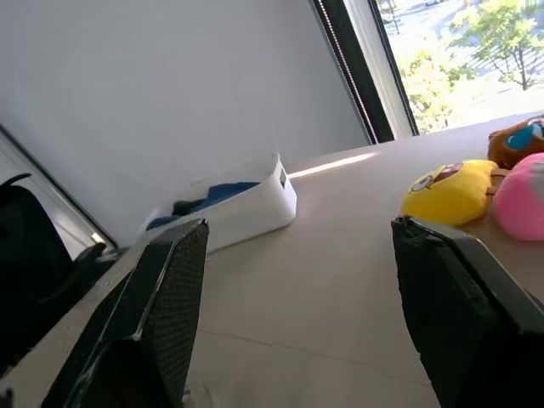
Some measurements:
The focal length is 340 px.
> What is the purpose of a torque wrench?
A torque wrench is used to tighten a fastener to a specified torque.
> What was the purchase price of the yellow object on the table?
The price of the yellow object cannot be determined from the photo.
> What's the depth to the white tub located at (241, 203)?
It's 489 mm away.
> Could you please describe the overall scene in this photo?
The photo shows a pale tabletop viewed at a tilt, with a white container holding dark blue fabric beside a plain light wall. Yellow, pink and brown soft-looking objects are grouped on the right, and a window behind them shows sunlit trees. The two black jaws of a gripper extend into view from the bottom.
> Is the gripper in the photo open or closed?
The gripper is open.
